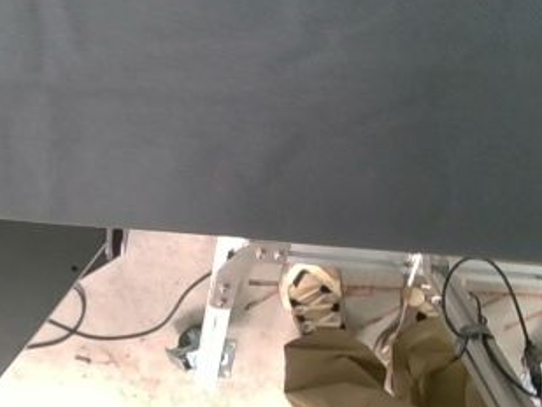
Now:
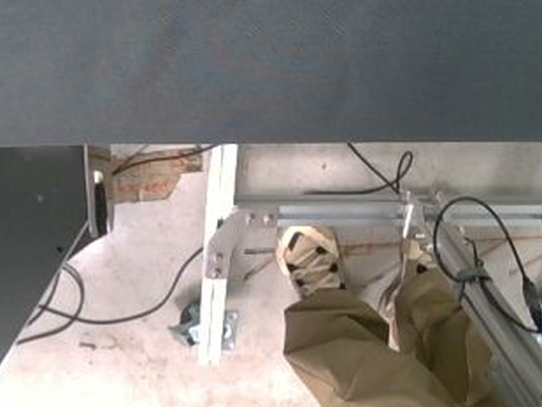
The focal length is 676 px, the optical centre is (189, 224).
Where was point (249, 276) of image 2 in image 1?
[251, 306]
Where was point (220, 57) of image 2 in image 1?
[332, 170]
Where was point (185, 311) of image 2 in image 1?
[183, 335]
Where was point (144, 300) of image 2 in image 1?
[144, 320]
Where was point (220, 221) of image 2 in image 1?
[230, 253]
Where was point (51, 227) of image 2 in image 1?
[68, 245]
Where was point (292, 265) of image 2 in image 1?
[294, 301]
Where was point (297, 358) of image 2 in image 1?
[298, 398]
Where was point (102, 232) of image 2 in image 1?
[116, 254]
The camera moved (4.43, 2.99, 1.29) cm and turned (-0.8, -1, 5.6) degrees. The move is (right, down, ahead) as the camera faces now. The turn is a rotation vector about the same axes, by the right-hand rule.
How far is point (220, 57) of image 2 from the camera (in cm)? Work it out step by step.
Same point in image 1: (332, 170)
Lens distortion: small
Corrected for the turn = (332, 170) rotated by (0.8, 1, -5.6) degrees = (338, 146)
Shift in x = 338 - 220 = 118 px
Pixels from centre = 338 - 189 = 149 px
Depth = (focal length × move right - pixels from centre × move ahead) / shift = (676 × 4.43 - 149 × 1.29) / 118 = (2994.68 - 192.21) / 118 = 2802.47 / 118 = 23.7 cm
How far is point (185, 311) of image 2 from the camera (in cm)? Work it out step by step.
Same point in image 1: (183, 335)
Lens distortion: small
Corrected for the turn = (183, 335) rotated by (0.8, 1, -5.6) degrees = (205, 325)
Shift in x = 205 - 185 = 20 px
Pixels from centre = 205 - 189 = 16 px
Depth = (focal length × move right - pixels from centre × move ahead) / shift = (676 × 4.43 - 16 × 1.29) / 20 = (2994.68 - 20.64) / 20 = 2974.04 / 20 = 148.7 cm
